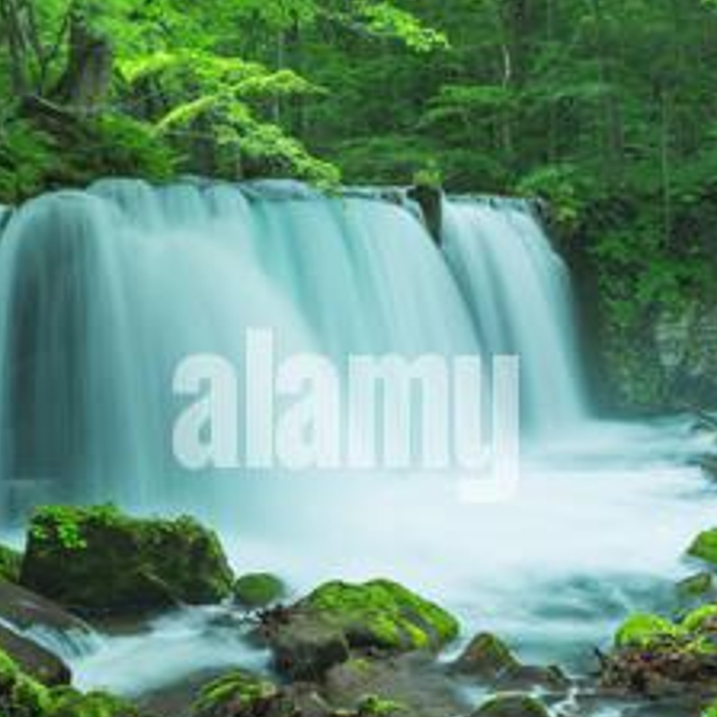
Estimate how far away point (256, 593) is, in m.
7.875
